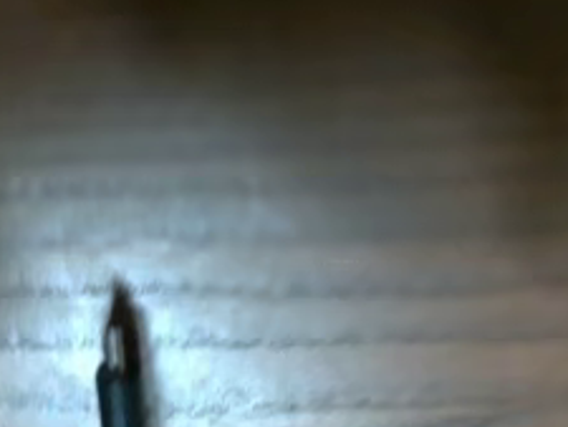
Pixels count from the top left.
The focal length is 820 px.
<question>Tell me if pixel (483, 59) is nearer to the camera than 0.09m.</question>
<answer>No</answer>
<question>How far into the scene is pixel (314, 415), counting from the camera in m? Leave out the unit.</question>
<answer>0.135</answer>
<question>How far off is pixel (518, 420) from whoever took this picture in m? Leave out the unit.</question>
<answer>0.141</answer>
<question>Find the depth of pixel (559, 155). In m, please. Leave out the unit.</question>
<answer>0.126</answer>
<question>quick q: pixel (23, 130) under 0.09m from the cam?</question>
<answer>No</answer>
<question>Between pixel (314, 415) and pixel (344, 49), how far is it in m? Leave out the unit.</question>
<answer>0.059</answer>
